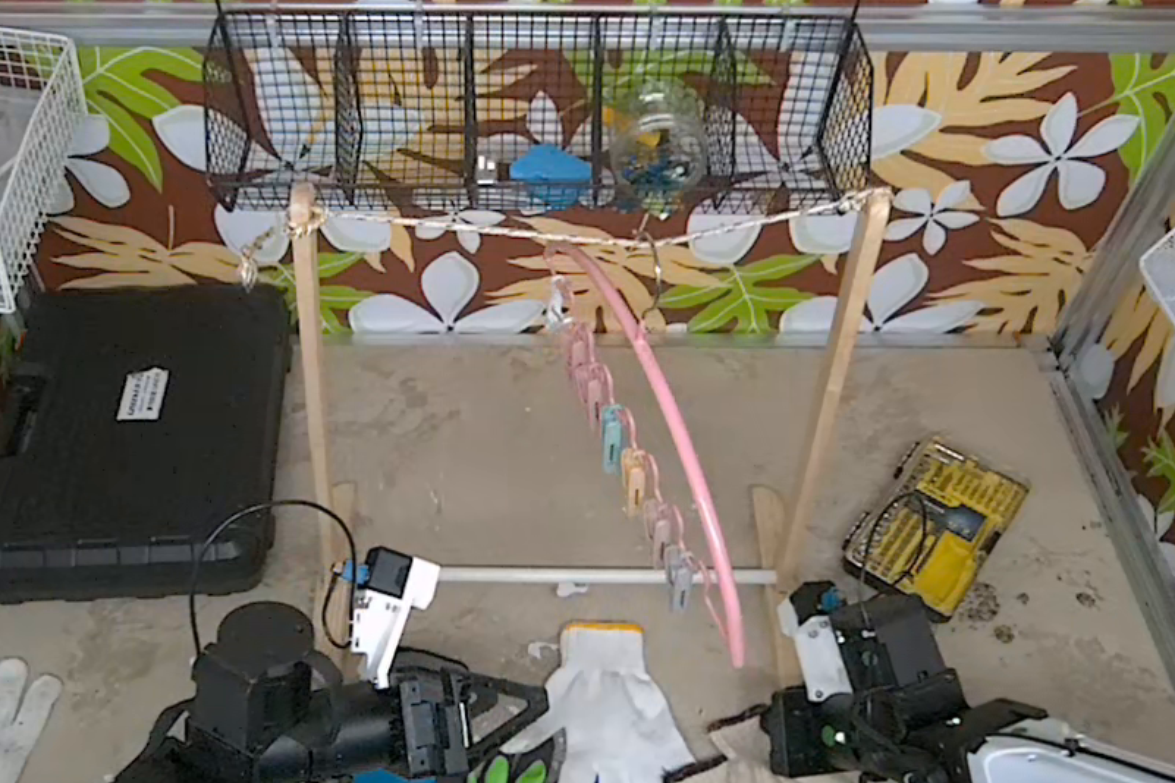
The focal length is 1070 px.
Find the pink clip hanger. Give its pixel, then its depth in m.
(722, 596), 0.723 m
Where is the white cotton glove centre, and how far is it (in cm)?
(613, 738), 92.2 cm
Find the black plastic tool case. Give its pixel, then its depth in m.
(132, 453), 1.042 m
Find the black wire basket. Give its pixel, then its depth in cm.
(480, 94), 99.1 cm
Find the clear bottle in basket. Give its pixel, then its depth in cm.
(666, 116), 93.5 cm
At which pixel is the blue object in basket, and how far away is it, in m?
(558, 181), 0.956 m
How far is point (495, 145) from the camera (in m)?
1.021
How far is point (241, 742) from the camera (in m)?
0.616
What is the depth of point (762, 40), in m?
0.950
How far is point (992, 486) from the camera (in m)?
1.071
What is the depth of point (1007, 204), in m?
1.128
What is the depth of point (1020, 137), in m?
1.063
